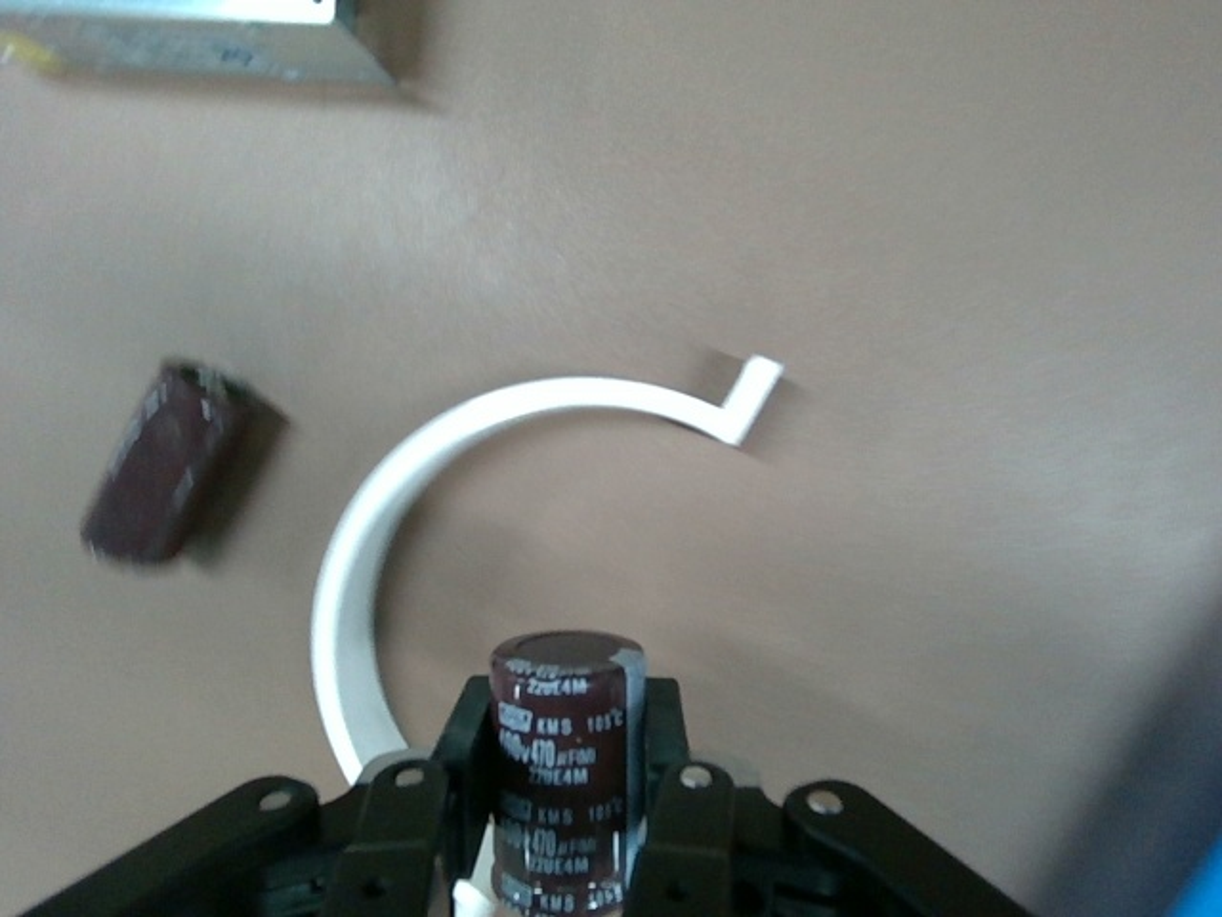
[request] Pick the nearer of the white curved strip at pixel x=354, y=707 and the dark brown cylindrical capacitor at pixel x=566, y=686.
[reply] the dark brown cylindrical capacitor
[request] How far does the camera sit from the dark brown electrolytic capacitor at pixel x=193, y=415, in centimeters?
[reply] around 22.0cm
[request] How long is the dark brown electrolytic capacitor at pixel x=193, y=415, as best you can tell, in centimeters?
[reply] around 6.5cm
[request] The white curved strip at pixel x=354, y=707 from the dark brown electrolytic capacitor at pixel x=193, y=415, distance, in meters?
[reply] around 0.101m
